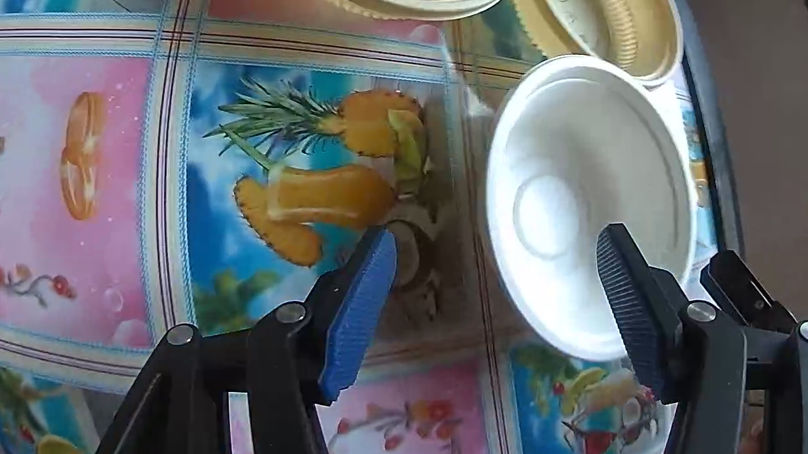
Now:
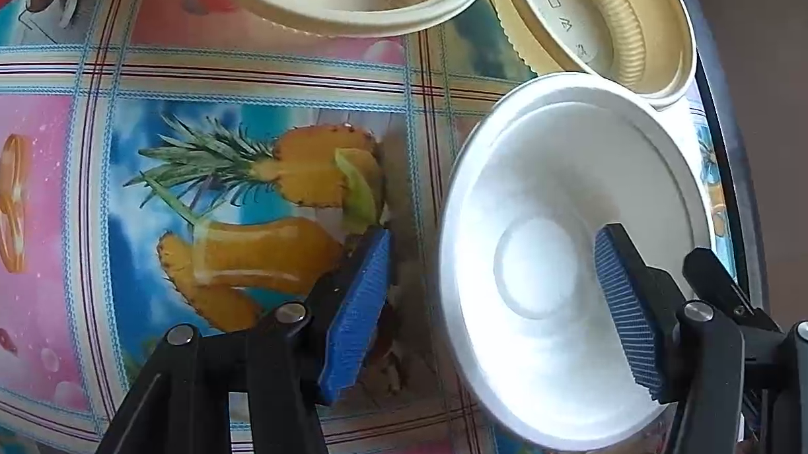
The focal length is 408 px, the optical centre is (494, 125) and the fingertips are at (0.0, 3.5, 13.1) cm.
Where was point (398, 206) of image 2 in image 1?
[437, 159]
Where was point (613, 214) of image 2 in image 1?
[610, 180]
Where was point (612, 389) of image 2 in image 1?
[611, 329]
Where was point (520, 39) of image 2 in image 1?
[535, 27]
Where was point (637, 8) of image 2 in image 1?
[632, 5]
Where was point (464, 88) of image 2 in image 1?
[490, 66]
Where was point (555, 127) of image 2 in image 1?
[564, 99]
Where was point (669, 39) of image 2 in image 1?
[658, 33]
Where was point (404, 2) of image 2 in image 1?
out of view
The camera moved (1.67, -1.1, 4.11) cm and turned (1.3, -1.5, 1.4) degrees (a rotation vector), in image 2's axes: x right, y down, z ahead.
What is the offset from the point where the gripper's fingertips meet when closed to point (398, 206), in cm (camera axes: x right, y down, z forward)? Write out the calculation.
Match in image 1: (437, 159)
Lens distortion: small
With the camera's turn undone = (437, 159) rotated by (-1.3, 1.5, -1.4) degrees = (449, 169)
Disparity in x = 449 - 398 = 51 px
Pixels from centre = 449 - 494 = -45 px
Depth = (focal length * move right - pixels from centre * move ahead) / disparity = (408 * 1.67 - (-45) * 4.11) / 51 = (681.36 - (-184.95)) / 51 = 866.31 / 51 = 17.0 cm
Right of the camera ~ -4.1 cm
Down from the camera ~ 3.5 cm
Offset = (right, down, depth) - fingertips = (-4.1, 3.5, 17.0) - (0.0, 3.5, 13.1) = (-4.1, 0.0, 3.9) cm
Between the fingers? no
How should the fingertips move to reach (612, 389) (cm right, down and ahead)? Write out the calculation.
Match in image 1: (611, 329)
Lens distortion: too large to triangulate
Estimated depth ~ 14.4 cm
Right of the camera ~ 5.1 cm
Down from the camera ~ 11.4 cm
Offset = (right, down, depth) - fingertips = (5.1, 11.4, 14.4) - (0.0, 3.5, 13.1) = (5.1, 7.9, 1.3) cm
Between the fingers? no
